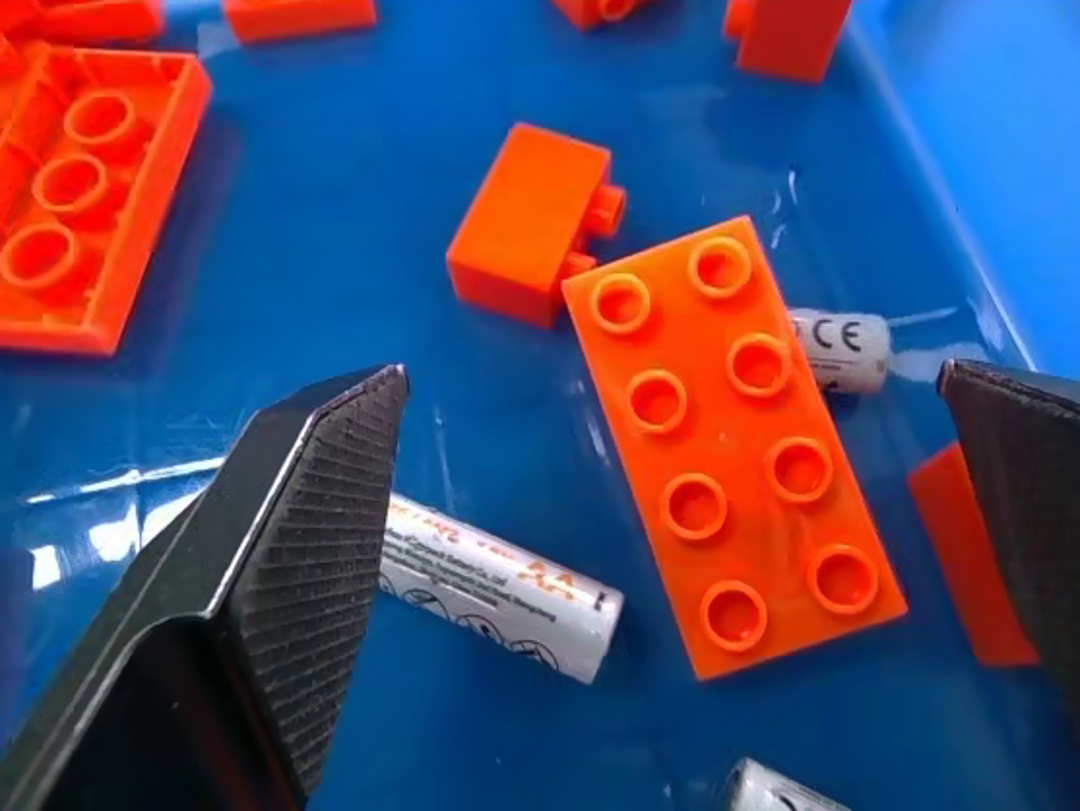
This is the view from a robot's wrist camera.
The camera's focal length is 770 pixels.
(1) Does the orange brick at pixel (x=735, y=441) measure under 0.04 meters across?
Solution: Yes
(2) Judging by the photo, is the orange brick at pixel (x=735, y=441) more to the left or more to the right than the battery?
Solution: right
